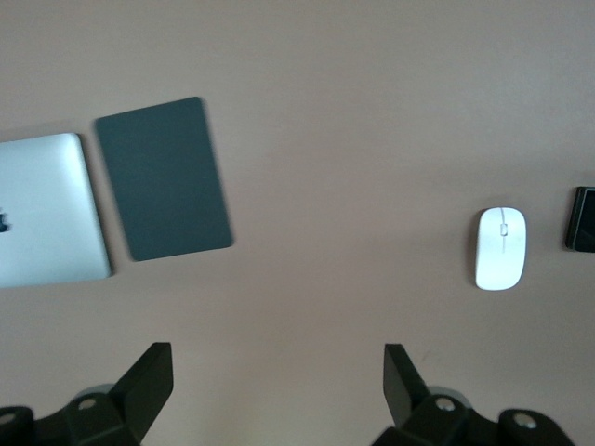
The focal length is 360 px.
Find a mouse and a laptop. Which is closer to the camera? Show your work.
Mouse: pixel (503, 227), depth ~ 45.2 cm
Laptop: pixel (52, 243), depth ~ 52.6 cm
Comparison: 45.2 < 52.6
Answer: mouse
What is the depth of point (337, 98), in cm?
45.8
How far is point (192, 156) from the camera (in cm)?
48.7
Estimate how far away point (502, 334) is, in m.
0.505
